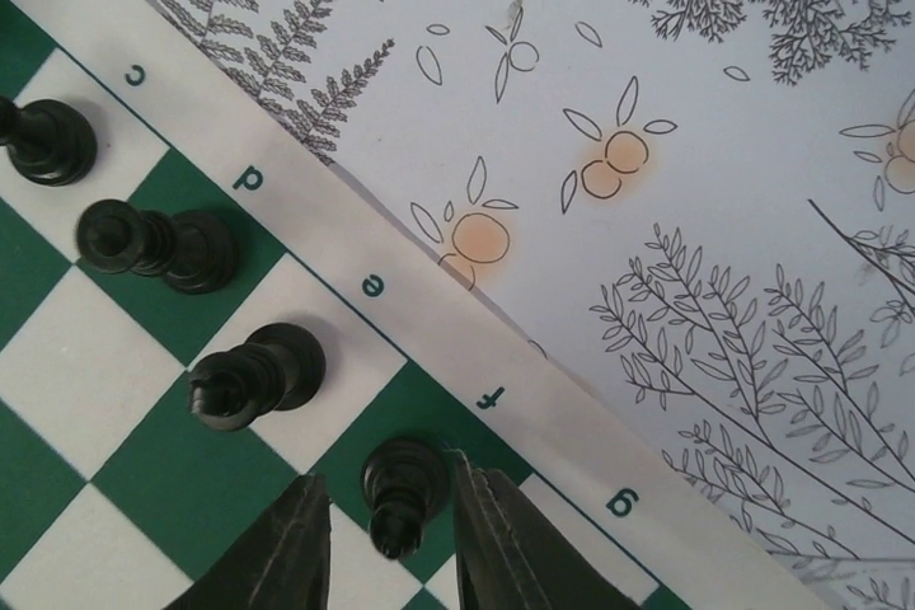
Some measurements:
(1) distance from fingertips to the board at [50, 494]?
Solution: 3.6 in
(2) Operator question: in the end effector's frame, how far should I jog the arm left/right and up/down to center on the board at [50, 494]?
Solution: left 3.3 in, down 1.0 in
